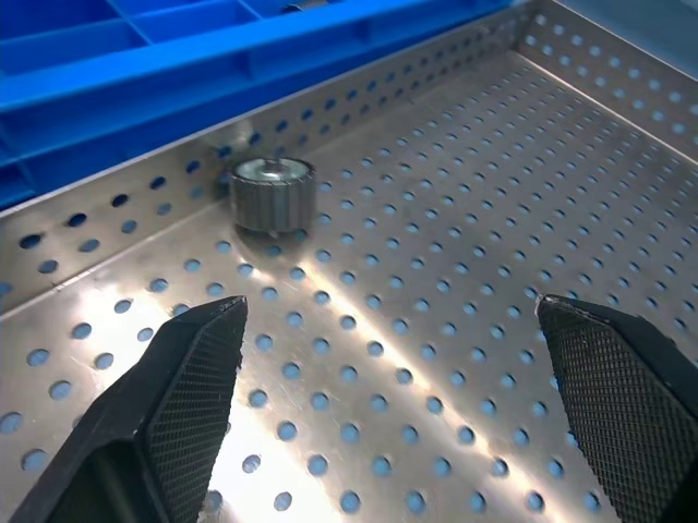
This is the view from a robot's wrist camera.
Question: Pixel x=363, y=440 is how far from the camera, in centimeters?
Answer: 16.1 cm

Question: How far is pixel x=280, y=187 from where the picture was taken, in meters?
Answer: 0.180 m

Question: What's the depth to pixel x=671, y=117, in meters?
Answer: 0.311 m

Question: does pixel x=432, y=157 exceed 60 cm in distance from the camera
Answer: no

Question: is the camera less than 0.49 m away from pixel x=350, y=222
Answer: yes

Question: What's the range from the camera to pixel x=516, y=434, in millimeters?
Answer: 172 mm

